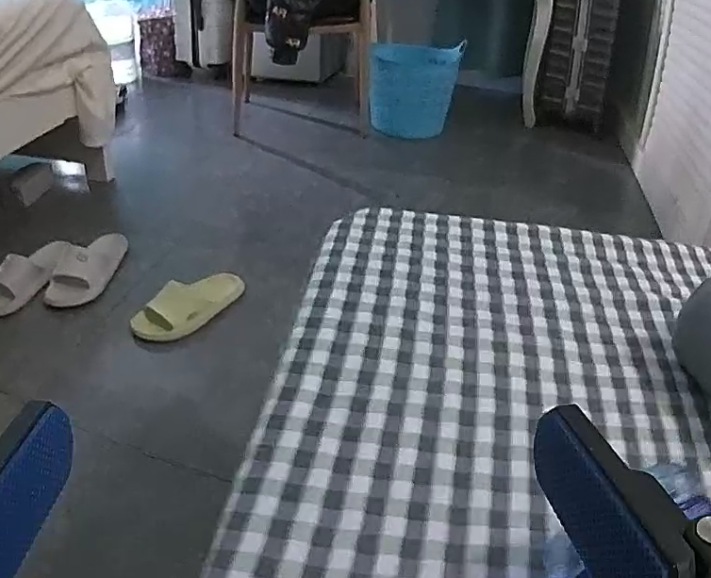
Query: Compute the norm of the vector from the spot at (380,52) to the spot at (273,422). I need it in meters. Return JSON.
Result: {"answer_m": 1.87}
Query: Distance of the spot at (610,112) from the lens, in meters? Return JSON.
Result: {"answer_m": 2.24}
Query: In this image, which is closer: the spot at (117,160) or the spot at (273,422)? Return JSON.
Result: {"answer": "spot at (273,422)"}
Query: Tell me how far into the scene the spot at (380,52) sits, measured from the camera. I need it in meters. Return JSON.
Result: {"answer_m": 1.92}
Query: How far away does the spot at (488,123) sit from the point where this was shot, in meters? Return JSON.
Result: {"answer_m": 2.22}
Query: How far off is the spot at (525,498) from whoever took this picture, in meters? Return JSON.
Result: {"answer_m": 0.26}
